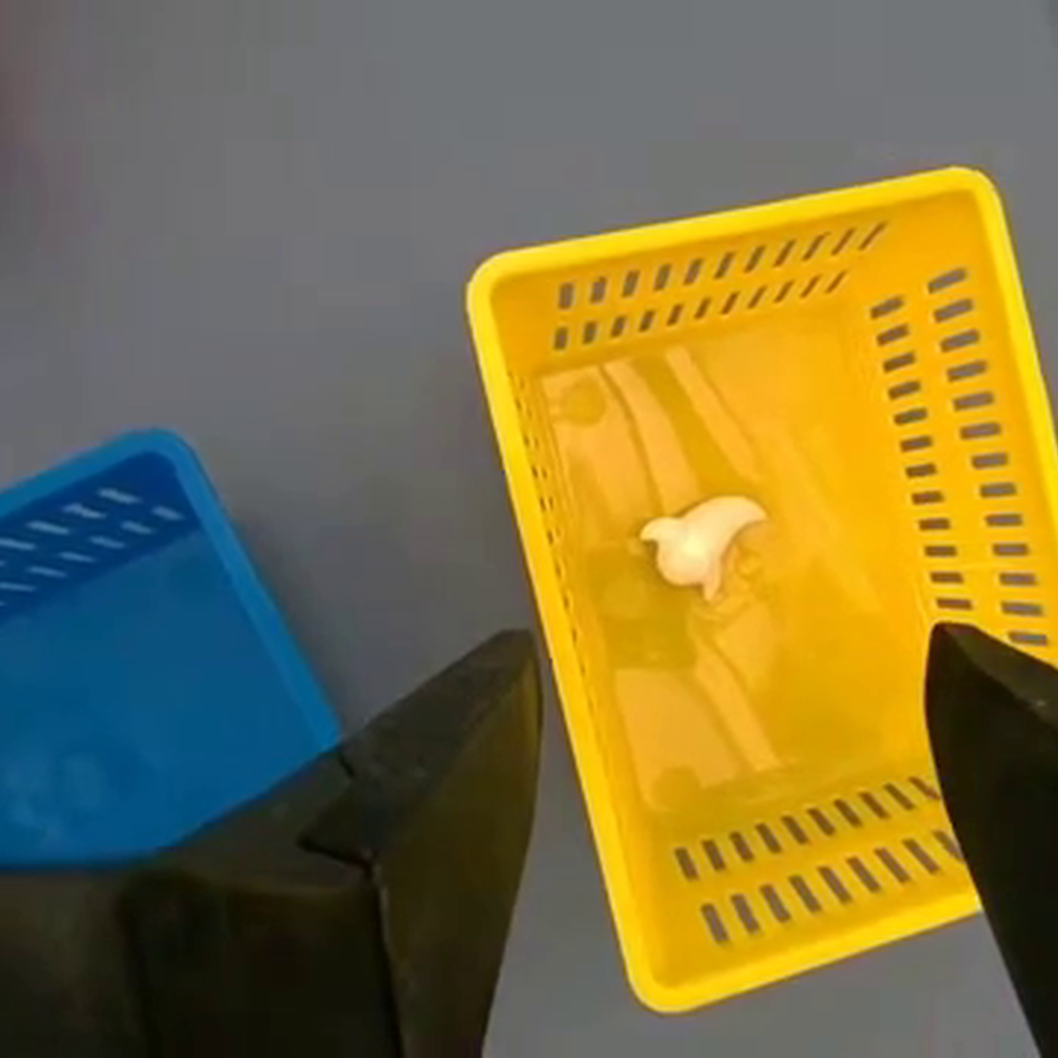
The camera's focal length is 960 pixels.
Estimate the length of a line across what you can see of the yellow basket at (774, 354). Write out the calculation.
Physical span ≈ 15.1 cm
Opposite edges: (723, 216), (897, 936)
Apparent span = sqrt((897 - 723)^2 + (936 - 216)^2) = 741 px
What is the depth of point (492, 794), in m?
0.08
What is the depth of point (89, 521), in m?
0.19
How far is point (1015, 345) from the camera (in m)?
0.20
